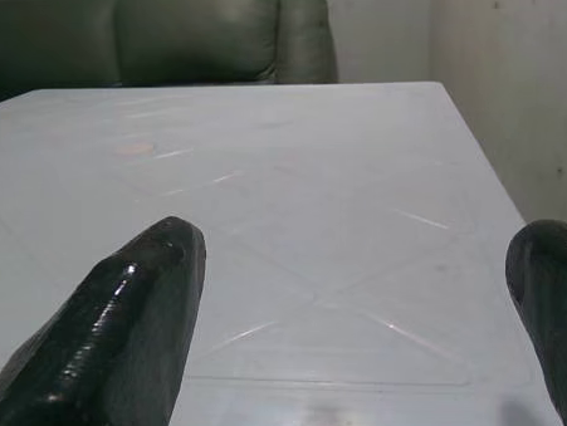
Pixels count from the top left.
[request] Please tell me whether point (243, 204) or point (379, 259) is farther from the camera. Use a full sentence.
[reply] Comparing how far point (243, 204) and point (379, 259) are from the camera, the farther is point (243, 204).
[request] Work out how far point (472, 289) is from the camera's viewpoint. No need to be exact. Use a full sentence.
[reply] Measured from the camera, point (472, 289) is 27 cm away.
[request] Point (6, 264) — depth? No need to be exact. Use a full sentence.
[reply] Measured from the camera, point (6, 264) is 35 cm away.
